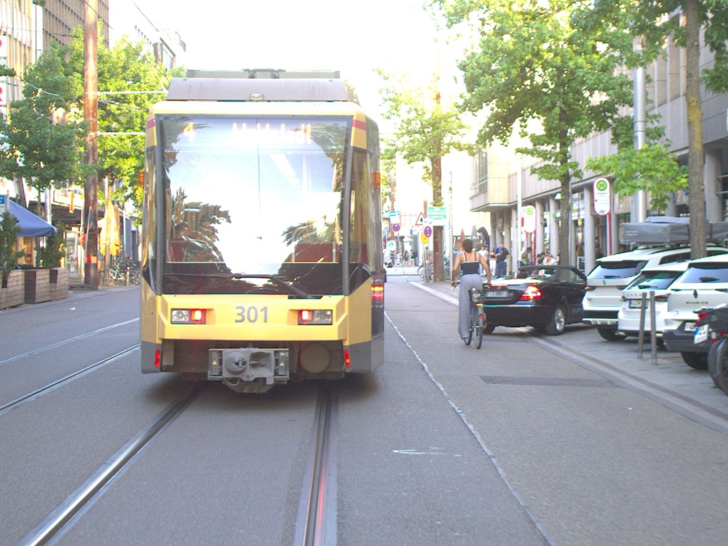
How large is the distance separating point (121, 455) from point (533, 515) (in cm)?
407

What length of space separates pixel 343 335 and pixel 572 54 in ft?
74.8

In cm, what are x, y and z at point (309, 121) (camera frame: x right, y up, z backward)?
(-53, 146, -1607)

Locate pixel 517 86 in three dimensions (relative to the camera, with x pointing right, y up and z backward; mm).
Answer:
(3465, 4170, -37341)

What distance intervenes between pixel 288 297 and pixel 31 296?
1210 inches

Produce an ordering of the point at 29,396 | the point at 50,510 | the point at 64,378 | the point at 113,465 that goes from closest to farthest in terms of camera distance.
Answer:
the point at 50,510 < the point at 113,465 < the point at 29,396 < the point at 64,378

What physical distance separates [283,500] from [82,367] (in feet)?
40.7

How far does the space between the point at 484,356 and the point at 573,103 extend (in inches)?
542

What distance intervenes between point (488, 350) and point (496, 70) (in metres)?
11.6

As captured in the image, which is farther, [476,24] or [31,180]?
[31,180]

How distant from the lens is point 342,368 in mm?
16319

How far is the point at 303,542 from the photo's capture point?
29.1 feet

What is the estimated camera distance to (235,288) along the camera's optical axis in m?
15.6

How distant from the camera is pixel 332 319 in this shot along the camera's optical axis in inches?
611

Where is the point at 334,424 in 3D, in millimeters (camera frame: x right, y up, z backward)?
(-265, -1339, -14705)

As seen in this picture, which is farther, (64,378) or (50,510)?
(64,378)

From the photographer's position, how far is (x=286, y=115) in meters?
16.0

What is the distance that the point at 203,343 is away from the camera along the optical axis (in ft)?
50.3

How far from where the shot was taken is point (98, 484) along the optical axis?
11.1m

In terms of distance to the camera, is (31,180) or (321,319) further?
(31,180)

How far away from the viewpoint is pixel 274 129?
52.7 ft

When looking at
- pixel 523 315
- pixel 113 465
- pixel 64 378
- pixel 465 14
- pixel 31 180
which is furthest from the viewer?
pixel 31 180

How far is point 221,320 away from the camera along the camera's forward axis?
15.4 metres
